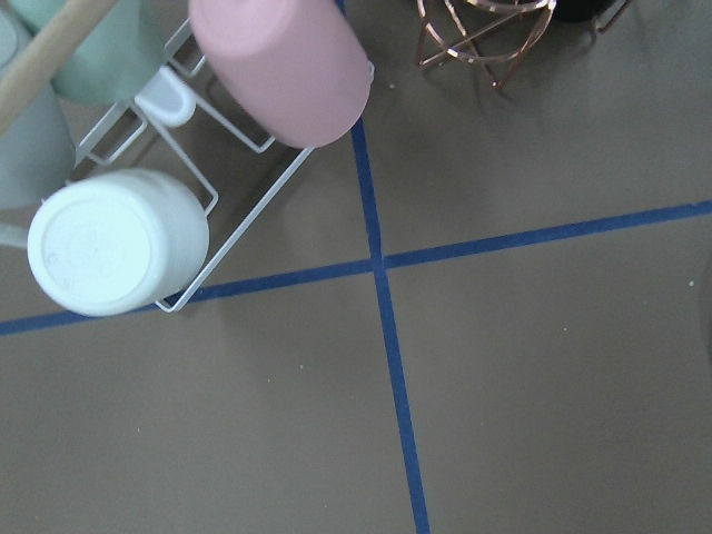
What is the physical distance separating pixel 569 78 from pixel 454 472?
305 mm

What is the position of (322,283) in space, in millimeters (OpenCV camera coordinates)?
(-26, 10, 385)

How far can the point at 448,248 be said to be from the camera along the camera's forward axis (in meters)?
0.384

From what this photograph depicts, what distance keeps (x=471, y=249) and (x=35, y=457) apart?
35.7cm

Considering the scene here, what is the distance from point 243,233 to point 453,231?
0.157 m

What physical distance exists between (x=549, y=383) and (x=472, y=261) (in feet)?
0.339

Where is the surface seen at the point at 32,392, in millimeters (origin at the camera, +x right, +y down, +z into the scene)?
(-241, 91, 384)

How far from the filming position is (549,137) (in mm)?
389

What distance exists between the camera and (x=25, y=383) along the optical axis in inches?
15.15

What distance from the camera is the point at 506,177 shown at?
38.7 centimetres

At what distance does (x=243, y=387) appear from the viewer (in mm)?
381

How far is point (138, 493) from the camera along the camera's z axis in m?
0.376

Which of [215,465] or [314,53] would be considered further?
[215,465]

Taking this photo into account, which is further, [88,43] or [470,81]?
[470,81]

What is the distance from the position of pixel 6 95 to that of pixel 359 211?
24.2 cm

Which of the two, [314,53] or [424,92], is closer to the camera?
[314,53]

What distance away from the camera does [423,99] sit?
0.393 m

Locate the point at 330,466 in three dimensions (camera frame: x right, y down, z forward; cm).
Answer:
(-1.8, 14.2, 37.4)

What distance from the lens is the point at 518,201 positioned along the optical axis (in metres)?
0.386

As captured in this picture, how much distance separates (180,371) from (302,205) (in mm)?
152

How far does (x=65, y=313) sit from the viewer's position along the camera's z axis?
0.387 metres
